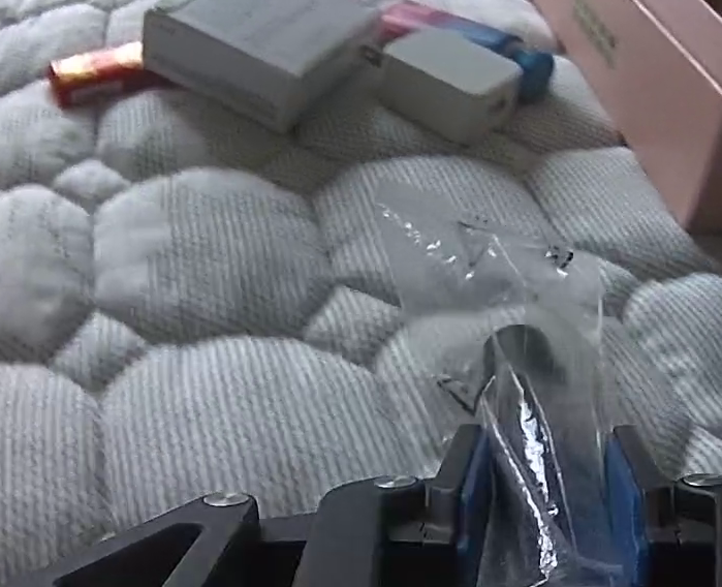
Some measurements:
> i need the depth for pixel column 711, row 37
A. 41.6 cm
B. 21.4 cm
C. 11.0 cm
B. 21.4 cm
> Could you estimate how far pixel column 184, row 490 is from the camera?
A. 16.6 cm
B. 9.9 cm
A. 16.6 cm
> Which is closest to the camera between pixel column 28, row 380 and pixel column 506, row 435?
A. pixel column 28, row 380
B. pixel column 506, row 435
B. pixel column 506, row 435
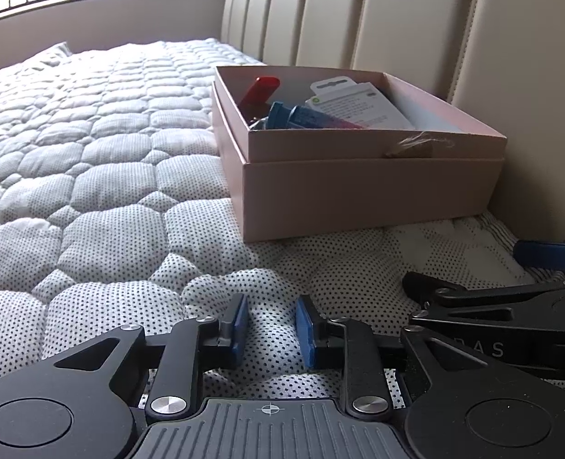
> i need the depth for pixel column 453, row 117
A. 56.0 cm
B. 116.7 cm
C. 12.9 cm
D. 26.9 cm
D. 26.9 cm
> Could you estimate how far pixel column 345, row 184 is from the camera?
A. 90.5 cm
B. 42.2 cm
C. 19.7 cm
C. 19.7 cm
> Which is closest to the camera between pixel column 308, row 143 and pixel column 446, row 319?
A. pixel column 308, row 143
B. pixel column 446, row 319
B. pixel column 446, row 319
